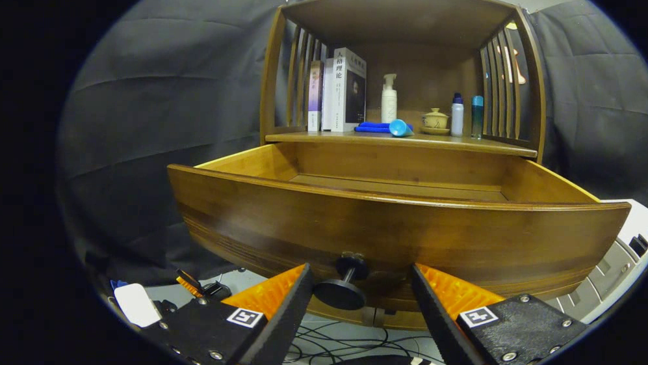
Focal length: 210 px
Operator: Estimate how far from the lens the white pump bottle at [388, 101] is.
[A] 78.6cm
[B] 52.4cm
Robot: B
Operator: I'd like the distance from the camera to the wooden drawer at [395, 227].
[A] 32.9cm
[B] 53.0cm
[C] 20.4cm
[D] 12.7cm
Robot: D
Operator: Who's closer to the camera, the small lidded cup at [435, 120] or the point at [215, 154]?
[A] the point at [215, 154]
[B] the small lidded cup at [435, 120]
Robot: B
